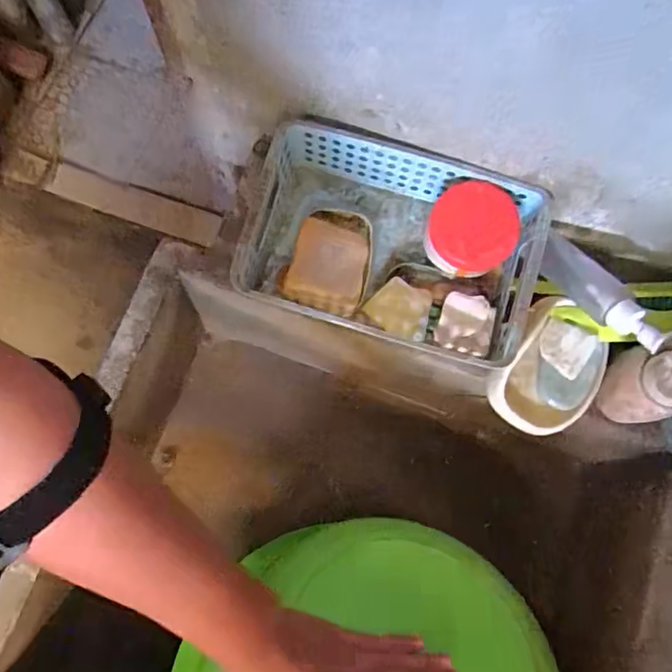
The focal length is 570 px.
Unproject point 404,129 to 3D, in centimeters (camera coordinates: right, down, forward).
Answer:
(6.3, -19.0, 52.5)

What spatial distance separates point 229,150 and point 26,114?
1.05 m

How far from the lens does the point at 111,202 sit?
138.0cm

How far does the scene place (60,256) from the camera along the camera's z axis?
54.46 inches

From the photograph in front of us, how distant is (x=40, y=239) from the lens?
1367 millimetres

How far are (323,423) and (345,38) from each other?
45.6cm

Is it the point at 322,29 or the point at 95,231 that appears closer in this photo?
the point at 322,29

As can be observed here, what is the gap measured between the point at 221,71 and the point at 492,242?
31.1 centimetres

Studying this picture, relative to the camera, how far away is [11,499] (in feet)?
0.84

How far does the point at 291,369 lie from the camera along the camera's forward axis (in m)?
0.73

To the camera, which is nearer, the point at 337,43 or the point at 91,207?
the point at 337,43

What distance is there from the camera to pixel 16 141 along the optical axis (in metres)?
1.34

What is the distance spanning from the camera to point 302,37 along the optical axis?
1.521 feet

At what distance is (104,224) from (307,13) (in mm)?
1089

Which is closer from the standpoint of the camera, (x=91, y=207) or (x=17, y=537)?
(x=17, y=537)

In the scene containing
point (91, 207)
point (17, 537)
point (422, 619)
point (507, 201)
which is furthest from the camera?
point (91, 207)

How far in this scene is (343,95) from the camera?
1.659ft

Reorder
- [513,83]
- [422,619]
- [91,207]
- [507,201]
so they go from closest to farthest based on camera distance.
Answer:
[513,83]
[422,619]
[507,201]
[91,207]

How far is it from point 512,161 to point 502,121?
0.05 m

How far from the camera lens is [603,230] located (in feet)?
1.79

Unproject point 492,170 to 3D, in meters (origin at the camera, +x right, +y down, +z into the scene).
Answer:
(0.145, -0.154, 0.530)

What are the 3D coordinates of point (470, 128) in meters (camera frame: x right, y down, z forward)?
(0.117, -0.180, 0.494)

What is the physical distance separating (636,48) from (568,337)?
0.801 feet
